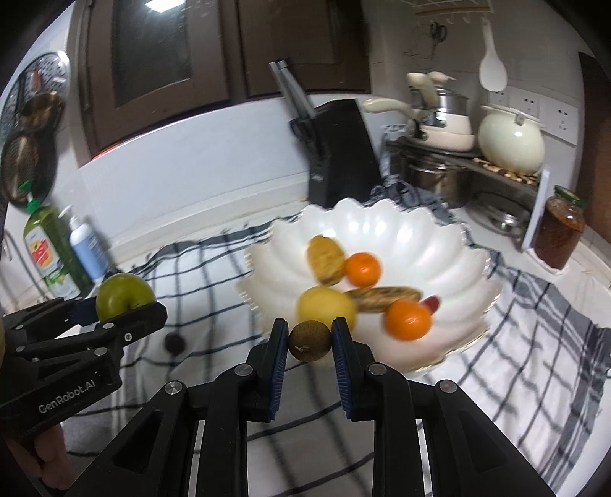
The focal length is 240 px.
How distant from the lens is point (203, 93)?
358 mm

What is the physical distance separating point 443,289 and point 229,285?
0.975ft

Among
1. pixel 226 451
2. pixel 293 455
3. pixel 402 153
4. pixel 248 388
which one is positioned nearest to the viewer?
pixel 226 451

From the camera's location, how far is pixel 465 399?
0.056 metres

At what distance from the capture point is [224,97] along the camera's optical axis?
0.379 m

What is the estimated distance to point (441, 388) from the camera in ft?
0.209

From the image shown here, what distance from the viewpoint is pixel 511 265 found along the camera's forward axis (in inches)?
11.82

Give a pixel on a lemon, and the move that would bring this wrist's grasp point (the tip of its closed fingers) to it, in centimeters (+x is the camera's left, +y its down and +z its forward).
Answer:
(325,308), offset (-1.3, 0.4, 7.8)

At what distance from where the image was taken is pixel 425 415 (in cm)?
6.2

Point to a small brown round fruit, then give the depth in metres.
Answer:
(309, 339), 0.113 metres

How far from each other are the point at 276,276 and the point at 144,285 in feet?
0.574

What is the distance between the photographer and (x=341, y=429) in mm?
166

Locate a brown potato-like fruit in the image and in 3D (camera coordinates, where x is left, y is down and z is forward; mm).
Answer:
[325, 259], at (-21, -4, 296)

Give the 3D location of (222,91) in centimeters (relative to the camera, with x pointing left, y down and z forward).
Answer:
(17.9, -35.5, 37.0)

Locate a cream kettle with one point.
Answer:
(510, 140)

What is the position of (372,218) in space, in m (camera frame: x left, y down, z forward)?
(-0.098, -0.068, 0.352)

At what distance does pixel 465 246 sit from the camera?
25.6 centimetres

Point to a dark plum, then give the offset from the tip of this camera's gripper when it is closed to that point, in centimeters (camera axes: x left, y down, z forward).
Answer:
[175,342], offset (17.1, 6.4, 12.4)

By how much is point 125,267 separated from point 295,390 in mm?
462

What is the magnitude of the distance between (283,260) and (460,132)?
0.459 metres

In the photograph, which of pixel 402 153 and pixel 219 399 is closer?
pixel 219 399

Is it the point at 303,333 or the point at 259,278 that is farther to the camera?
the point at 259,278

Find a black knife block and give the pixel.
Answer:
(340,149)
